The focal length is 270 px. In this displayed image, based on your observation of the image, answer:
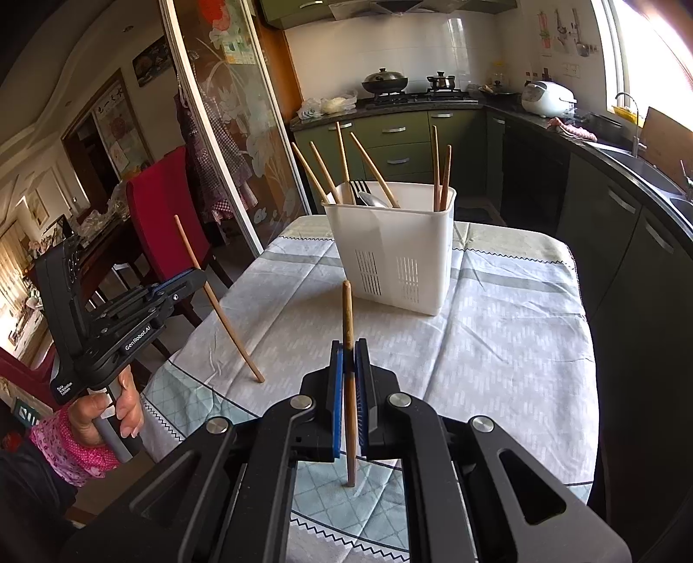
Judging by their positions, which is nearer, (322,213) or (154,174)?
(154,174)

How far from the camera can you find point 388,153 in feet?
5.126

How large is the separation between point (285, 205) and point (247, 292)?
1.079 metres

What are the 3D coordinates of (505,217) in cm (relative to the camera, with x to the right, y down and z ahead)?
(101.0, -42.9, 141.9)

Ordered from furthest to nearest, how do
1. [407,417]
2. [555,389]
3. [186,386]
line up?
[186,386]
[555,389]
[407,417]

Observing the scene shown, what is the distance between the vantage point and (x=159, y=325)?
164 millimetres

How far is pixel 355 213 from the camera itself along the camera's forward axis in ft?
0.892

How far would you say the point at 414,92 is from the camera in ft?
5.180

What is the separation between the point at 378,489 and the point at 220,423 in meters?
0.216

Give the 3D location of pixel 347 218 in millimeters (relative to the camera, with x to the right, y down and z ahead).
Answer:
(3, -73, 284)

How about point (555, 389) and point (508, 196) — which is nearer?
point (555, 389)

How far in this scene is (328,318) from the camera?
0.375 meters

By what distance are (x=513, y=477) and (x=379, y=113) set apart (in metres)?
1.739

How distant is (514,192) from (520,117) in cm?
44.7

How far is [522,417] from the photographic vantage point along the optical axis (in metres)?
0.210

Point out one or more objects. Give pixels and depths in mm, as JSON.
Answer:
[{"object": "table", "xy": [497, 338], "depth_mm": 286}, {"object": "red chair", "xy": [160, 216], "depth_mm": 847}, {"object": "white slotted utensil holder", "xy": [396, 249], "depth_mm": 282}]

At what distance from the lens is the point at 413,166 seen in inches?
63.35

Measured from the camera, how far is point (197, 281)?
0.218 m
